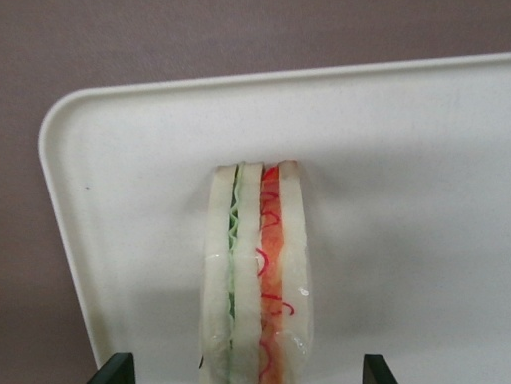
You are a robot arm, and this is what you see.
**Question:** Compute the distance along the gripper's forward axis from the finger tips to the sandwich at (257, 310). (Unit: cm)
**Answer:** Around 1.6cm forward.

